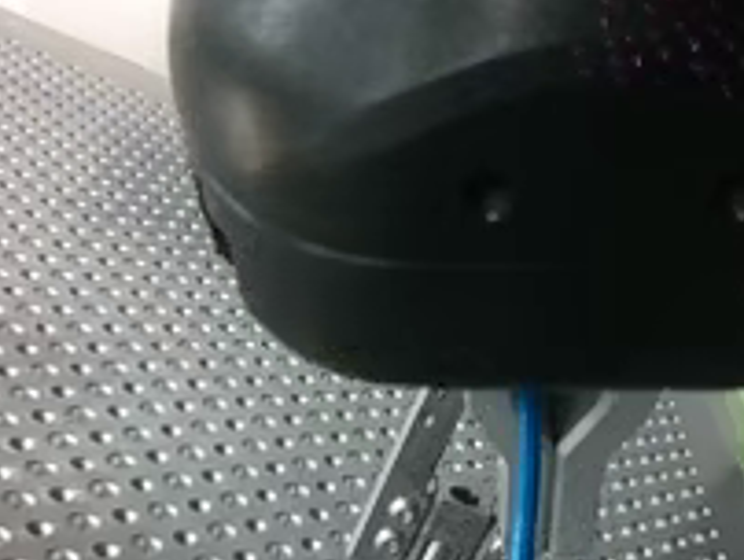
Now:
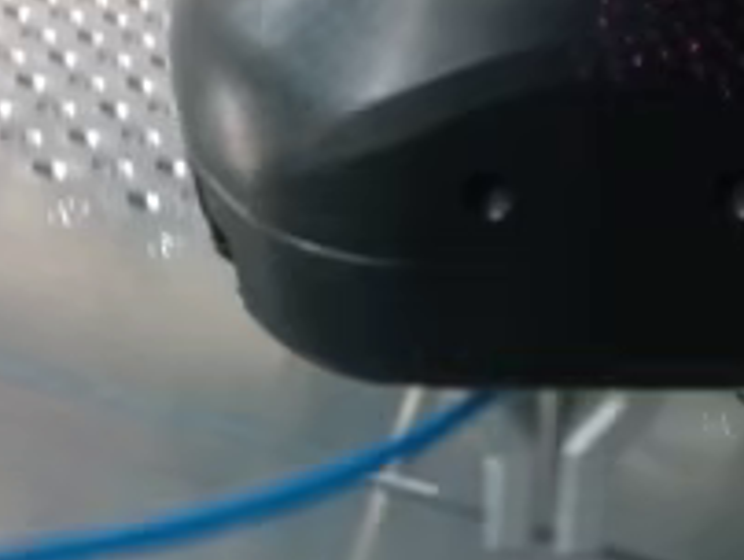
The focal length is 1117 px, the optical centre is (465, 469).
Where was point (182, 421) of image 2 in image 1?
out of view
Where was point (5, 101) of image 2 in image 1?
out of view
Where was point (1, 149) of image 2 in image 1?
out of view
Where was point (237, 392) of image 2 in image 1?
out of view
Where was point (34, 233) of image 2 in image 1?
out of view
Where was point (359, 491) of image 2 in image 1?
out of view
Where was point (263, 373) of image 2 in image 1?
out of view
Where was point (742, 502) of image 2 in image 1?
out of view
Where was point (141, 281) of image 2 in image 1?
out of view
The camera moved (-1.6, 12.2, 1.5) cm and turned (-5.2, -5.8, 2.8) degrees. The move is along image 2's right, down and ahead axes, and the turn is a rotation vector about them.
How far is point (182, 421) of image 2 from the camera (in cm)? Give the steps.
Match in image 1: out of view, so can't triangulate
Depth by eye: about 18.3 cm
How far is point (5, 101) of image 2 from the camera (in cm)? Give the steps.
Match in image 1: out of view, so can't triangulate
Depth by eye: about 25.5 cm
